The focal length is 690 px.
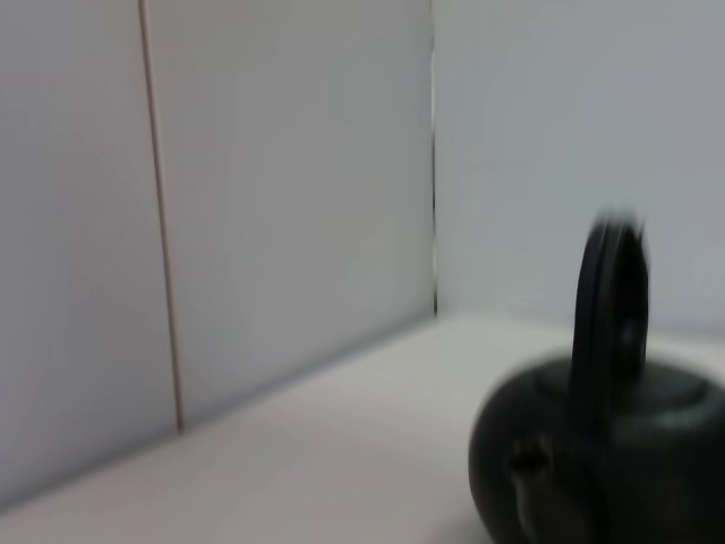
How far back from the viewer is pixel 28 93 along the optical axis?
1.292 feet

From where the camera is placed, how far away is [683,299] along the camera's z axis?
70.0 cm

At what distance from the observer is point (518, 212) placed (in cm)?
77.5

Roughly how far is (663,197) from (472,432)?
1.503ft

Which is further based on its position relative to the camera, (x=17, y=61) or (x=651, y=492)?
(x=17, y=61)

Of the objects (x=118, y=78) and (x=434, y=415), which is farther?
(x=434, y=415)

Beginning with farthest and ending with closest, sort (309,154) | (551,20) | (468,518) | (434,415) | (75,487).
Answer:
(551,20) → (309,154) → (434,415) → (75,487) → (468,518)

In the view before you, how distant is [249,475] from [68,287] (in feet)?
0.53

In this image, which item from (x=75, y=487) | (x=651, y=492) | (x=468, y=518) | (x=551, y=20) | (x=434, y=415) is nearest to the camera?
(x=651, y=492)

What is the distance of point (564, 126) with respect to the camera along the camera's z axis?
0.73m

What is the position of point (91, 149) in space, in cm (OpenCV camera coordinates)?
(-16.3, -7.8, 43.0)

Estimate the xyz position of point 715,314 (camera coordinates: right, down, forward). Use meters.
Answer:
(0.355, 0.039, 0.686)

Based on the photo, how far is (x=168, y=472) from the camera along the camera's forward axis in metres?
0.45

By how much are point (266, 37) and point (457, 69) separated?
29.6 cm

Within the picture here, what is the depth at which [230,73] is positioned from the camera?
20.62 inches

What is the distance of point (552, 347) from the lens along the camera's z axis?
2.302 ft

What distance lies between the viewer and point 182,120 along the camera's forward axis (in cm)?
48.9

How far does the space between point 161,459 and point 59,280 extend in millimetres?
142

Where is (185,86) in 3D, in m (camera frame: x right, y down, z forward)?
(-0.119, -0.132, 0.488)

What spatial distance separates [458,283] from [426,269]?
0.05 meters

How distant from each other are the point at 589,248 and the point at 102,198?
0.984ft

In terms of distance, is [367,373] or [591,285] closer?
[591,285]

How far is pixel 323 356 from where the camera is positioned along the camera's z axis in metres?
0.65
